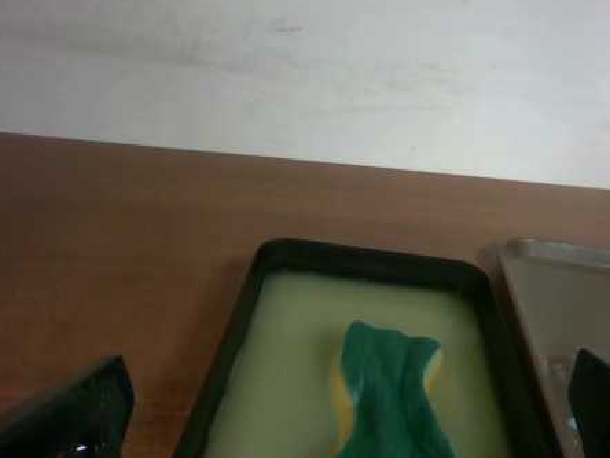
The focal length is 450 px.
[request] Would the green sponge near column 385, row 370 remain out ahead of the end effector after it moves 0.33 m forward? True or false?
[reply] false
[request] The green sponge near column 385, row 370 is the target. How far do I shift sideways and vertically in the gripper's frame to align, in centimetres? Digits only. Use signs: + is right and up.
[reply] (1.9, -13.3)
